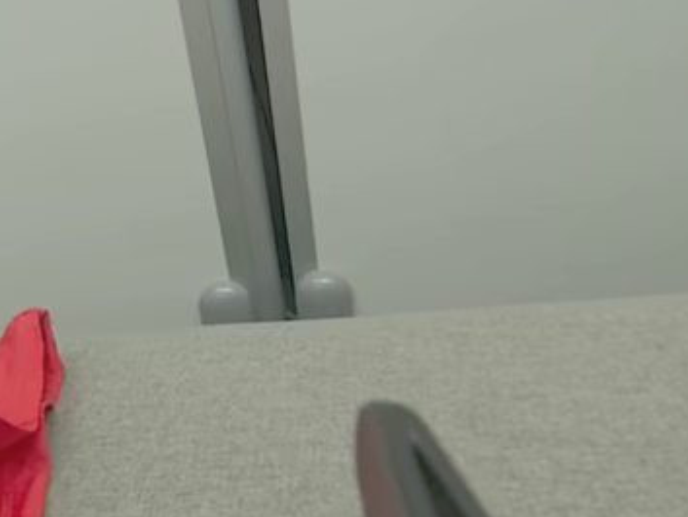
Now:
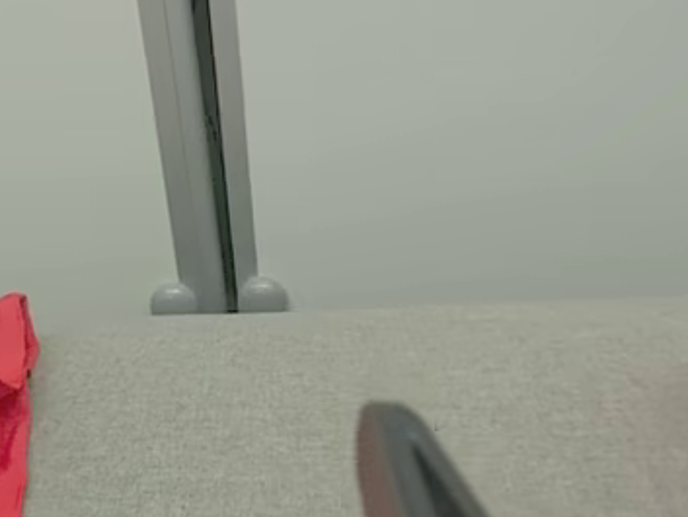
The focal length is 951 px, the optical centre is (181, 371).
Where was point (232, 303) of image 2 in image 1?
[291, 304]
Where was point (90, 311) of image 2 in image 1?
[131, 315]
